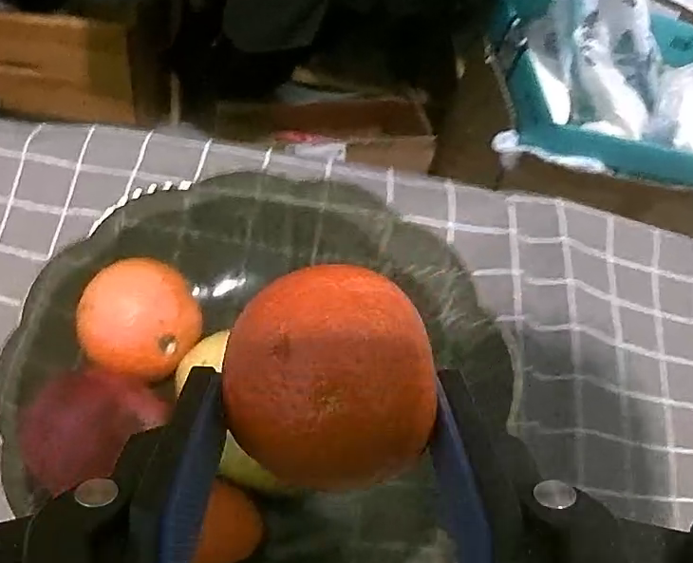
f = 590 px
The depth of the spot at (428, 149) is 28.8 inches.
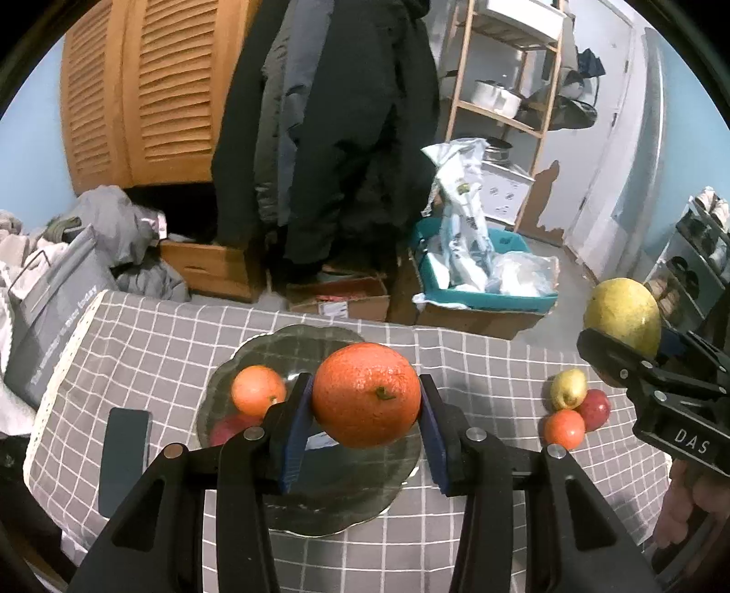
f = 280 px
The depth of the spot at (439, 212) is 28.1 inches.
